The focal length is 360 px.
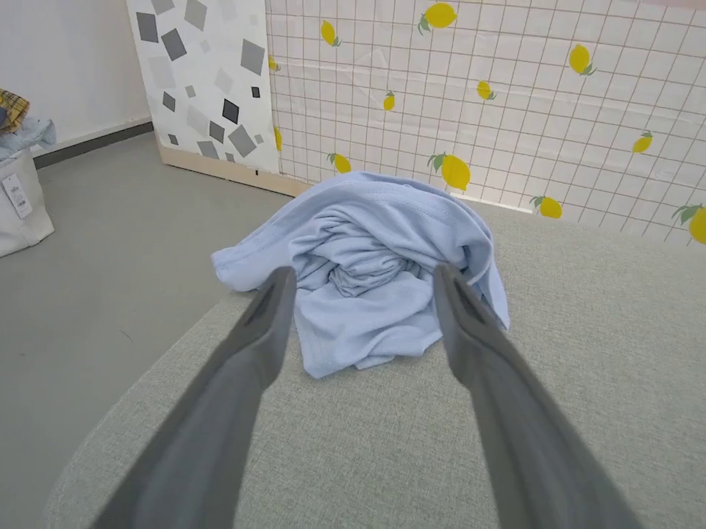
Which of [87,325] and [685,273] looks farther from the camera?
[87,325]

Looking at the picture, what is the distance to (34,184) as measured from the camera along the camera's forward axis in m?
0.984

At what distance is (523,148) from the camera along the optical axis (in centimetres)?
88.7

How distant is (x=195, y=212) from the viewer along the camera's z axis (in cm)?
117.5

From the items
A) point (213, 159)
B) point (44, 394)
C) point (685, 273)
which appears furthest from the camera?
point (213, 159)

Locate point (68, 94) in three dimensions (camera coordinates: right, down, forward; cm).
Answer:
(-114.9, -68.6, 138.4)

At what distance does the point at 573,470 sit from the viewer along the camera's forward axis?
0.065 metres

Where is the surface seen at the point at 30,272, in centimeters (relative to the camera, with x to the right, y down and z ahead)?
(-84.3, 2.3, 91.3)

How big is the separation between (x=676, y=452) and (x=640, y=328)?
0.109m

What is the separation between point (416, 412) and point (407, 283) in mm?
94

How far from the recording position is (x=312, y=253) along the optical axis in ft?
0.981

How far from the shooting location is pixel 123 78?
1.548 m

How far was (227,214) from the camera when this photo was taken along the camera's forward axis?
3.847 feet

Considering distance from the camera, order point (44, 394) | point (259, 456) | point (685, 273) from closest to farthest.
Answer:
point (259, 456) → point (685, 273) → point (44, 394)

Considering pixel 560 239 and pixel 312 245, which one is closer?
pixel 312 245

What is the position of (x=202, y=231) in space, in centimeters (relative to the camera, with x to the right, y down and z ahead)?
(-45.5, -10.0, 108.3)

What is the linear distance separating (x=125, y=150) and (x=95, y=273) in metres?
0.925

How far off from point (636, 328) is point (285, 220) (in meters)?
0.309

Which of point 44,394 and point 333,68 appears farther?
point 333,68

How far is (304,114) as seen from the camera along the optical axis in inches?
42.07

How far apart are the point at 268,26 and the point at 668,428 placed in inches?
44.88

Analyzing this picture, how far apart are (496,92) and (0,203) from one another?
1.265 m

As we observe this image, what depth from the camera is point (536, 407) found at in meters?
0.080
